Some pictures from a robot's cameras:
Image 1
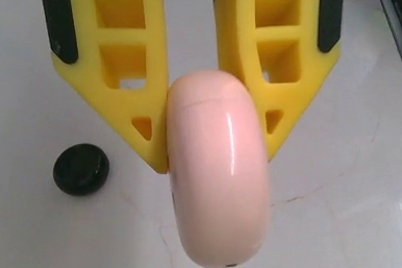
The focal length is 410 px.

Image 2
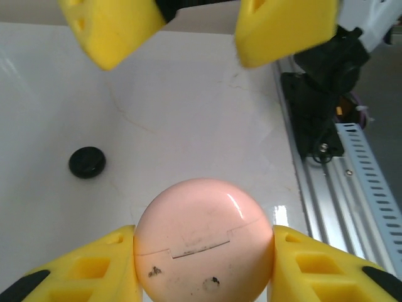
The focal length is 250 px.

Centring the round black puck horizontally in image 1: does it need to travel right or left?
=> Right
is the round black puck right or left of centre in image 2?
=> Left
